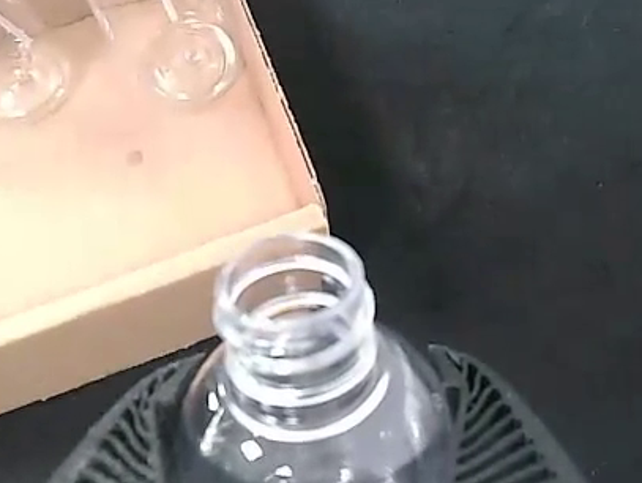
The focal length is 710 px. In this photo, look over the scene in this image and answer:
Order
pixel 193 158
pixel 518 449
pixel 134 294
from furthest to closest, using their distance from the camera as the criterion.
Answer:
pixel 193 158, pixel 134 294, pixel 518 449

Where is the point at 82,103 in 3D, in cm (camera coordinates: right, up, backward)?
(-8.9, 5.1, -27.5)

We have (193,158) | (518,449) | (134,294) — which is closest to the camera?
(518,449)

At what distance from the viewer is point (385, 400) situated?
10.6 centimetres

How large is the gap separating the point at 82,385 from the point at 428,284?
0.12m

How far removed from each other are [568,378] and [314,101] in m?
0.13

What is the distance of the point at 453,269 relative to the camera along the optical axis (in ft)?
0.79

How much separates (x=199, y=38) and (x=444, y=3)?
0.311 feet

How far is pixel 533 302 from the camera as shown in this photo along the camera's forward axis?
0.23m

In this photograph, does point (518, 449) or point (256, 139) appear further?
point (256, 139)

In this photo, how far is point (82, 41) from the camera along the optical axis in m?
0.29

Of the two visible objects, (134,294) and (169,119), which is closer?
(134,294)

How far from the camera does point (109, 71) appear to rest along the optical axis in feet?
0.92

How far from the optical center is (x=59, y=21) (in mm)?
292

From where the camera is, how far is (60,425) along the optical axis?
0.22m

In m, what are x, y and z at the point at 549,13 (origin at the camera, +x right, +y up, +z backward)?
(0.086, 0.086, -0.273)

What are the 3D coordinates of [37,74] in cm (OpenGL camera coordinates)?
(-10.8, 6.3, -28.3)

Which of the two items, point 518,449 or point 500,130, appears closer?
point 518,449

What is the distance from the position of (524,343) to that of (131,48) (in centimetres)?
18.3

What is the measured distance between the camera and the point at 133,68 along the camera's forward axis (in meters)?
0.28

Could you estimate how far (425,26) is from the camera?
27.7 centimetres

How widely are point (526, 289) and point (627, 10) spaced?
0.12 m

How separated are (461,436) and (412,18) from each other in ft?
0.69
